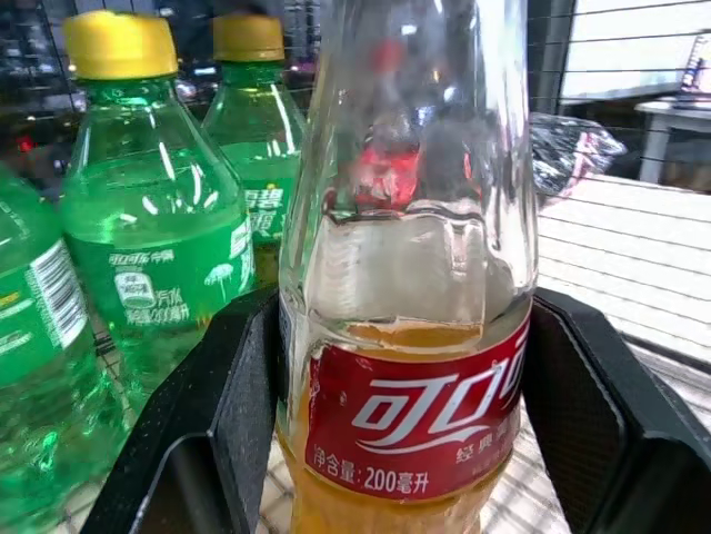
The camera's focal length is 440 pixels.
Is the surface at (3,486) further away from the camera than the label at (410,422)?
Yes.
What depth would a depth sensor at the camera report for the surface at (583,188)? Report lengths in meters.
About 0.475 m.
Find the distance between the surface at (296,480) and the camera. Report lengths in meters.
About 0.092 m.
What is the distance between the camera and the surface at (246,278)? Report lengths in meters.
About 0.166 m.
In this picture, how far from the camera is the surface at (511,313)? Report lengths in meters.
About 0.076 m.
